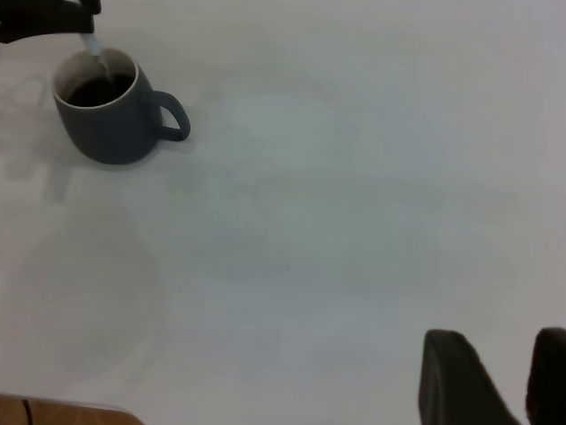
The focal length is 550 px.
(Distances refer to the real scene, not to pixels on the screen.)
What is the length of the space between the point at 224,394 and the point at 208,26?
453 mm

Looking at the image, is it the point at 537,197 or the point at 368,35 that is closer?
the point at 537,197

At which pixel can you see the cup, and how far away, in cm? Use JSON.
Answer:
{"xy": [108, 110], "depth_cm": 50.9}

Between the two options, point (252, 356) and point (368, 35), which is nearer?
point (252, 356)

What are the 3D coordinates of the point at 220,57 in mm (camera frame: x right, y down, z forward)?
(-76, -188, 667)

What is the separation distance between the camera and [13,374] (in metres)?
0.478

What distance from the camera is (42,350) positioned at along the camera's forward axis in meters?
0.488

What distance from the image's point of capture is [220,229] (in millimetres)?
547

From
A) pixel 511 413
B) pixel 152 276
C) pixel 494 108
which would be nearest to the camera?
pixel 511 413

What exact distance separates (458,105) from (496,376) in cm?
30.4

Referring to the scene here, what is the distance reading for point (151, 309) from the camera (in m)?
0.505

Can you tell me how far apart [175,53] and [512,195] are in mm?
419

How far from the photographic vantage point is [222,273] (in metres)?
0.523

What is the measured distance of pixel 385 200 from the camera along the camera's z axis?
22.15 inches

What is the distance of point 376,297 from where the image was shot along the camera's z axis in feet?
1.671

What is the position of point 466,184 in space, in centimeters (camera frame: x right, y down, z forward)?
(19.0, -2.9, 57.2)

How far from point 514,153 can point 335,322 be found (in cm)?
27.4

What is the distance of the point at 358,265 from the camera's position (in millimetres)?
526
